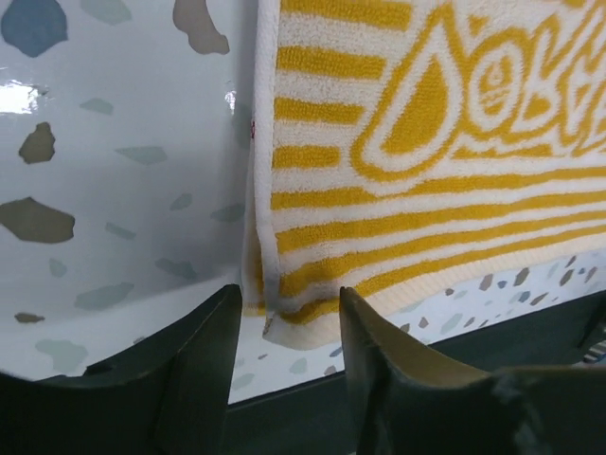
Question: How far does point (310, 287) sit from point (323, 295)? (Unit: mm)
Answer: About 10 mm

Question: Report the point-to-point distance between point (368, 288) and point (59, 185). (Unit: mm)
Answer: About 133 mm

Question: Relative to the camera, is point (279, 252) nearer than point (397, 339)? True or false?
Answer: False

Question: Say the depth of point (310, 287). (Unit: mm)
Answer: About 163 mm

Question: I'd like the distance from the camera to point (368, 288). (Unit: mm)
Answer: About 181 mm

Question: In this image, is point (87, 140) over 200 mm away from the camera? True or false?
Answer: False

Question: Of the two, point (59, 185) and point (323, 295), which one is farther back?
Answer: Point (323, 295)

